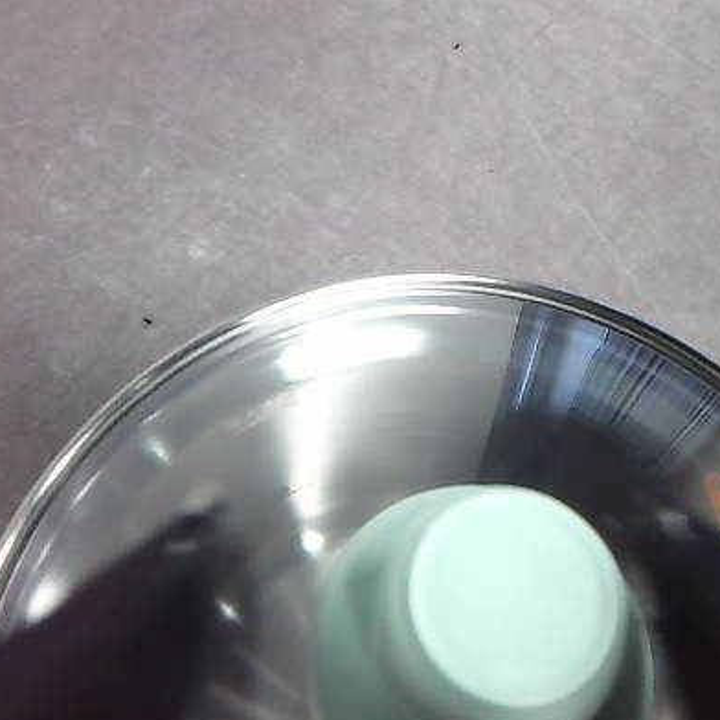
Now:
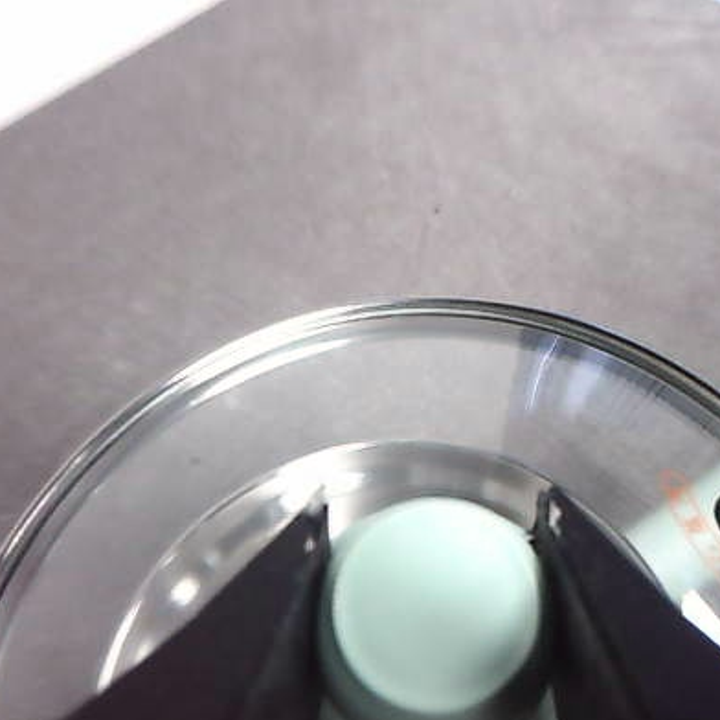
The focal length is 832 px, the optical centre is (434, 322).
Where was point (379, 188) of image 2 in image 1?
[387, 15]
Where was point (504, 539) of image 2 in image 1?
moved
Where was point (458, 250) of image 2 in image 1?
[482, 95]
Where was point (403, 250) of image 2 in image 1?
[416, 91]
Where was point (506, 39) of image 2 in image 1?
out of view
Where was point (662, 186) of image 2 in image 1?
out of view
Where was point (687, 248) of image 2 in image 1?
out of view
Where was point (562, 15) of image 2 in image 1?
out of view
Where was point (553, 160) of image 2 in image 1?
out of view
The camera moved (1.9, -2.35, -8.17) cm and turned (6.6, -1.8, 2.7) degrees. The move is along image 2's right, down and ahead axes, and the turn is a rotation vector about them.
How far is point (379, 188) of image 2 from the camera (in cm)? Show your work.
Match in image 1: (387, 15)
Lens distortion: small
Without the rotation = (387, 15) rotated by (-6.6, 1.8, -2.7) degrees = (403, 122)
Disparity in y = 122 - 188 = -66 px
Pixels from centre = 122 - 322 = -200 px
Depth = (focal length * move down - pixels from centre * move ahead) / disparity = (832 * (-2.35) - (-200) * (-8.17)) / (-66) = (-1955.2 - 1634) / (-66) = -3589.2 / (-66) = 54.4 cm
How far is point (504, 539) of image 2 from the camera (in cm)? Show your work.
Match in image 1: it moved, so can't triangulate
Depth ≈ 10.4 cm
